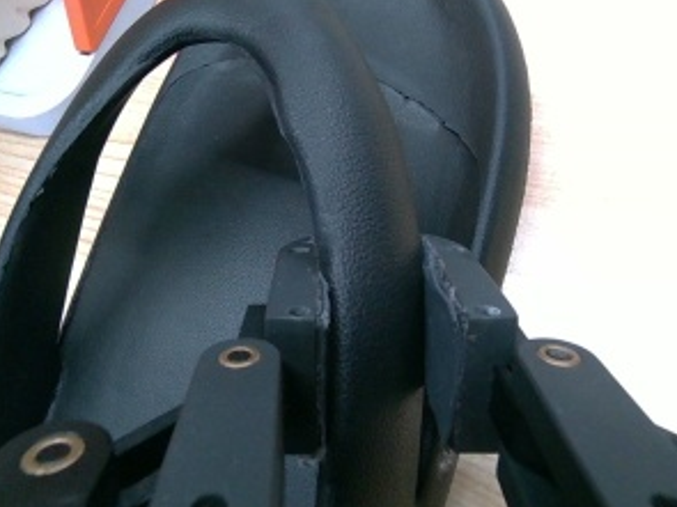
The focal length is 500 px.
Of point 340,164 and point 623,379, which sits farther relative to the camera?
point 623,379

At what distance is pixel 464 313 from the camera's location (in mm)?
70

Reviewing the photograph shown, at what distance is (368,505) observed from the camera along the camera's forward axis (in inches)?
3.23

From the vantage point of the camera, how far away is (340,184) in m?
0.082

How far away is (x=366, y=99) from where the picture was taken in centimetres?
8.5

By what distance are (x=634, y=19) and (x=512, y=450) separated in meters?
0.150

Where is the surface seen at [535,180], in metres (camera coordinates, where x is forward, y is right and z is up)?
(0.146, 0.057, 0.021)

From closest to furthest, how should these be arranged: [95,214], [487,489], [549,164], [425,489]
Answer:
[425,489] < [487,489] < [549,164] < [95,214]

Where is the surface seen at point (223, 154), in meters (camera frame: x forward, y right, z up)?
(0.153, -0.035, 0.031)

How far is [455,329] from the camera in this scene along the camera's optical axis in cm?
7.2

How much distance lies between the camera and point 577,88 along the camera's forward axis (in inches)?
6.03

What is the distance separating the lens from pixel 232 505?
0.151 ft

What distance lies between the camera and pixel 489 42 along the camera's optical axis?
0.132 metres

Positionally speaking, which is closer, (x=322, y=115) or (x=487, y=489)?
(x=322, y=115)

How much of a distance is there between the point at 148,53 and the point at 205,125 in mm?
49

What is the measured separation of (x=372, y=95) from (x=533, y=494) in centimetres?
6.5

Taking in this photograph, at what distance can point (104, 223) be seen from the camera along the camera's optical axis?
0.542 ft

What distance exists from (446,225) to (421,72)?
0.175ft

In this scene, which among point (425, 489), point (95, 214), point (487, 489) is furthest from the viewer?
point (95, 214)

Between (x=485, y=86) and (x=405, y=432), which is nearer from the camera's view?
(x=405, y=432)

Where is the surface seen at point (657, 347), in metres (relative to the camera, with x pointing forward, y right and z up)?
(0.125, 0.079, -0.023)
